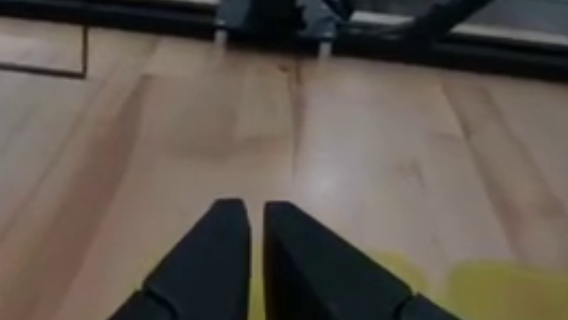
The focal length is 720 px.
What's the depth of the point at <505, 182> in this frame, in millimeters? It's 538 millimeters away.
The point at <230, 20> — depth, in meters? It's 0.737 meters away.
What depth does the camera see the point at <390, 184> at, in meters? About 0.508 meters.
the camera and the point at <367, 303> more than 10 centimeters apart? no
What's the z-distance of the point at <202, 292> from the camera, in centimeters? It's about 7.4 centimeters away.
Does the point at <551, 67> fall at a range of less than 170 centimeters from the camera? yes
